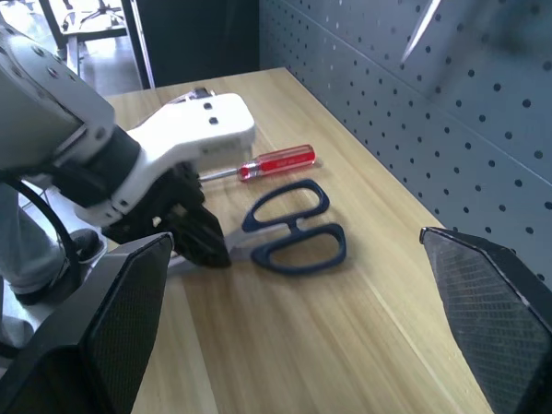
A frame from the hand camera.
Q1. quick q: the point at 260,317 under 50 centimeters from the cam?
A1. yes

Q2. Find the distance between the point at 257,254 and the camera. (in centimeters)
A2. Relative to the camera, the point at 257,254 sits at a depth of 29.6 centimeters.

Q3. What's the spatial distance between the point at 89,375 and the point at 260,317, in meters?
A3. The vector from the point at 89,375 to the point at 260,317 has a length of 0.208 meters.

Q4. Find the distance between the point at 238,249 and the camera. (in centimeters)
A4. Looking through the camera, the point at 238,249 is about 30.4 centimeters away.

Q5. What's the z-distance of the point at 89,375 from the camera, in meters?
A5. From where the picture was taken, the point at 89,375 is about 0.060 meters away.

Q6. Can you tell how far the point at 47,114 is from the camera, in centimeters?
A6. Measured from the camera, the point at 47,114 is 16.1 centimeters away.

